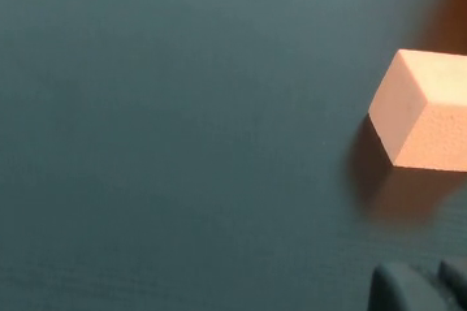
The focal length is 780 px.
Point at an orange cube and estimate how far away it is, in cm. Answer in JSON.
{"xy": [436, 112], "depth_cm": 32.3}
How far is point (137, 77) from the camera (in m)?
0.358
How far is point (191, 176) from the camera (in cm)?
31.4
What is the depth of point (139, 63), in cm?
36.8
